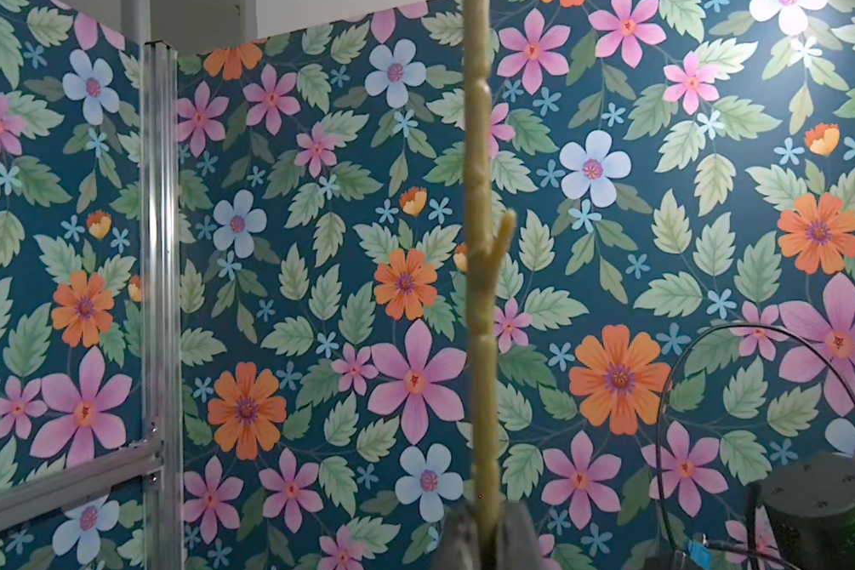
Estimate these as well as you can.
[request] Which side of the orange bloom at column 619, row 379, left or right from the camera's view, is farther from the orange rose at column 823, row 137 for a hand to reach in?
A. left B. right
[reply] A. left
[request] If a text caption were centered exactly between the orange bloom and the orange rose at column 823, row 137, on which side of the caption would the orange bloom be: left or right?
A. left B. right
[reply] A. left
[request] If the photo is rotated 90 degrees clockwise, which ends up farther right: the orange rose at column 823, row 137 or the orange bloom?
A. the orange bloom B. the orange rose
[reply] B. the orange rose
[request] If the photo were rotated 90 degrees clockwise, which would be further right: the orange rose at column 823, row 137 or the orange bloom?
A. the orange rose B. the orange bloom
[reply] A. the orange rose
